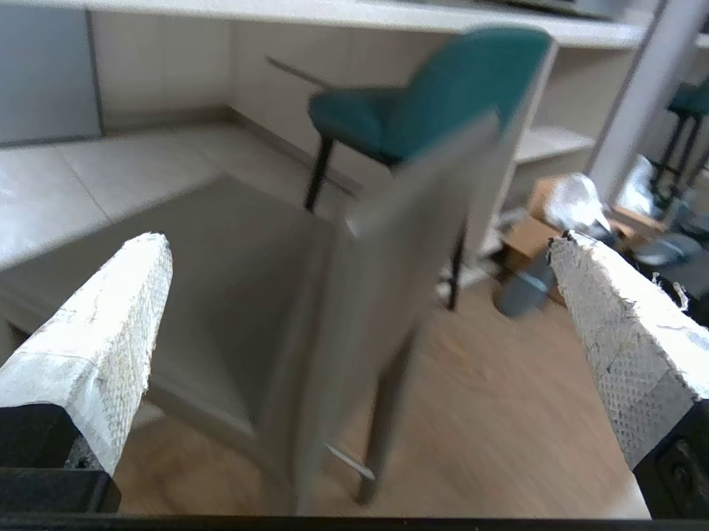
What distance is point (222,109) from the camera at? Give it in feet.
8.8
Can you estimate how far point (197,129) is from point (82,153)? Give it in feet.
2.1
Pick the farther one: point (197,129) or point (140,161).
point (197,129)
Depth-wise, which is further back, point (238,222) or point (82,153)?
point (82,153)
How far from the camera would you say point (334,248) is? Give it in feet.
0.9
